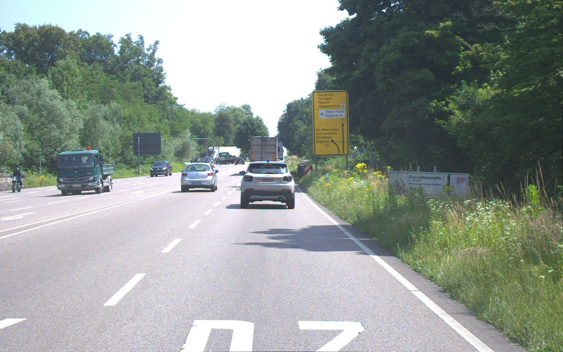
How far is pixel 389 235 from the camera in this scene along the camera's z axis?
62.9ft

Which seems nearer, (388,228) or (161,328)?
(161,328)

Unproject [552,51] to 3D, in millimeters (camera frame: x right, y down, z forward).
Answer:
(9311, -4086, 34233)

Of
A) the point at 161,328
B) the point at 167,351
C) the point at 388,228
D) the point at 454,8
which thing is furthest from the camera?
the point at 454,8

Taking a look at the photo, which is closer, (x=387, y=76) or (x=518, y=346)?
(x=518, y=346)

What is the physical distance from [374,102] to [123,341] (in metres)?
48.4

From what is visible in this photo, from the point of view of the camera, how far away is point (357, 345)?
837 cm

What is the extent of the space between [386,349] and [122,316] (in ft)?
9.29

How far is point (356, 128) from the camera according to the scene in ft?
192

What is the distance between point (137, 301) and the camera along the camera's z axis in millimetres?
10796

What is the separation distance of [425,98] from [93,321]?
4251 cm

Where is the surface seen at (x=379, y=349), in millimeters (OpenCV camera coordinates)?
(813, 1429, 8170)

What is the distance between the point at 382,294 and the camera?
11432mm

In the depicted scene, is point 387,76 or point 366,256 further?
point 387,76

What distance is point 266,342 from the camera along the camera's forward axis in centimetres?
848

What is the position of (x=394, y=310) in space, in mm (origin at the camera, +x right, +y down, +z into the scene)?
(1186, 1415, 10374)

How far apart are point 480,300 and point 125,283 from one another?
4.38 meters

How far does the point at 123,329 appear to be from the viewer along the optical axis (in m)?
9.06

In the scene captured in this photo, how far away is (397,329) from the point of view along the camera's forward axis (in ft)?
30.1

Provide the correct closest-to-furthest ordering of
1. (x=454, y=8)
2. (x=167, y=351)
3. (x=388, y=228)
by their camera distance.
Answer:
1. (x=167, y=351)
2. (x=388, y=228)
3. (x=454, y=8)

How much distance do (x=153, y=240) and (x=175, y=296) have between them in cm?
730

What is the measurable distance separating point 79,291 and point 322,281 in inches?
123

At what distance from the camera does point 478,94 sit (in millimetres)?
44047
